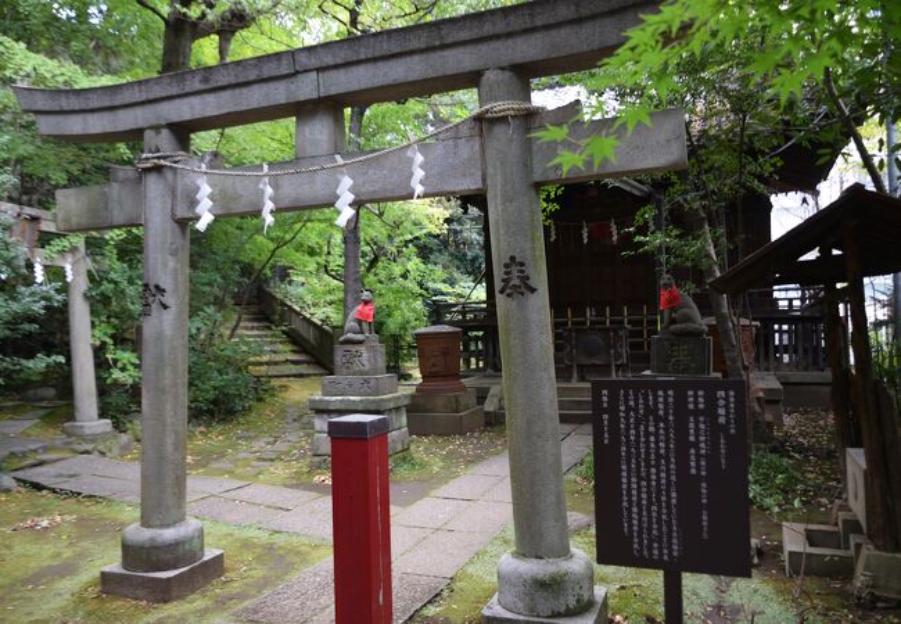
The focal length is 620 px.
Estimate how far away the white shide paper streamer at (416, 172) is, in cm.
430.9
